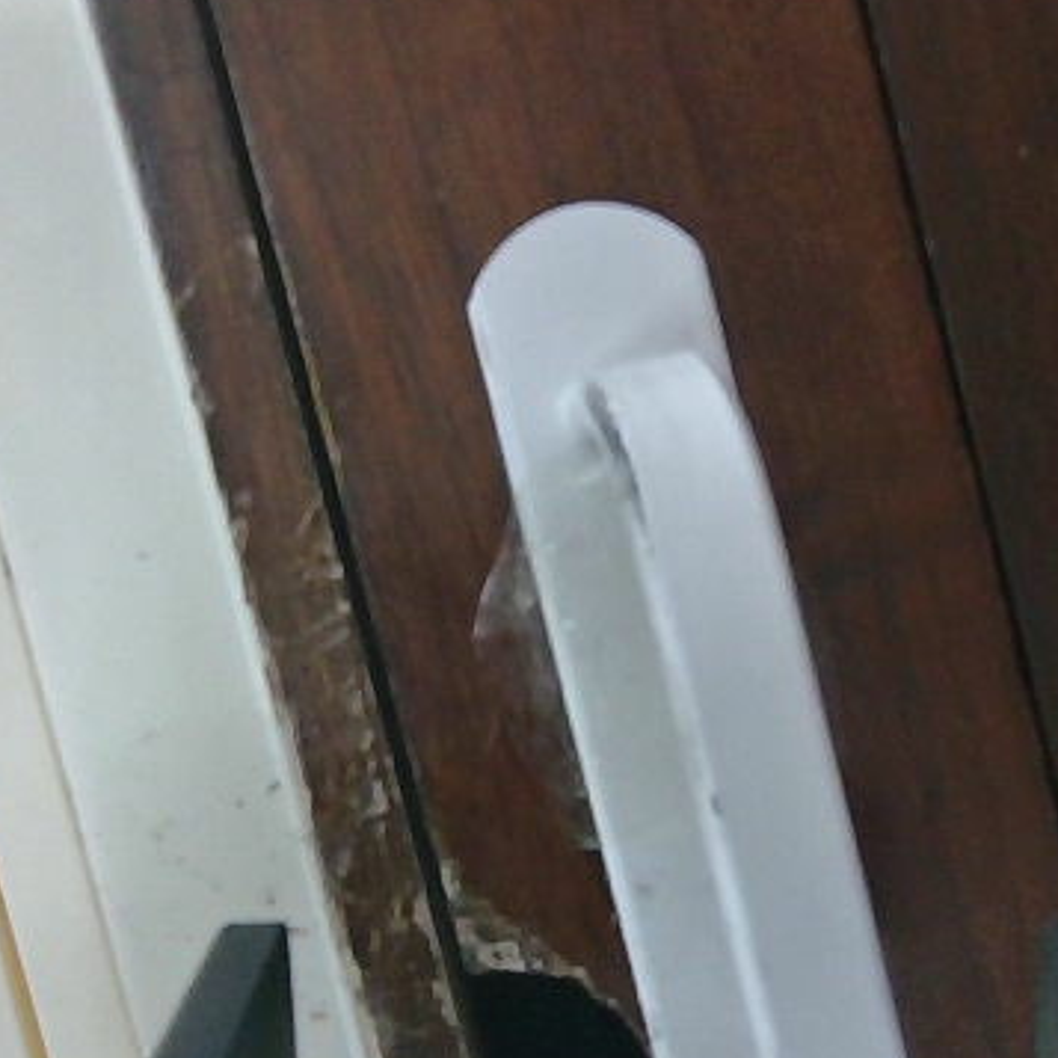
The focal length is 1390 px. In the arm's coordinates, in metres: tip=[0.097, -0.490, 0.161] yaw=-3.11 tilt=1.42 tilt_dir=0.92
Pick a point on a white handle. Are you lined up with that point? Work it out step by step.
White handle: pixel (638, 484)
Where the gripper would land, going straight down: (684, 920)
Gap right in the picture ≈ -0.033 m
Gap up in the picture ≈ 0.042 m
Picture right, in the arm's axes = (cos(yaw), sin(yaw)) = (cos(-3.11), sin(-3.11)) = (-1.000, -0.032)
Picture up, in the arm's axes = (-sin(yaw), cos(yaw)) = (0.032, -1.000)
Move = gap right · picture right + gap up · picture up = -0.033 · (-1.000, -0.032) + 0.042 · (0.032, -1.000) = (0.034, -0.041) m
Goal = tip + move = (0.097, -0.490) + (0.034, -0.041) = (0.131, -0.531) m
Length of the move = √(0.034² + (-0.041)²) = 0.053 m
Lined up (within 0.02 m)? 0.053 ≥ 0.02, so no
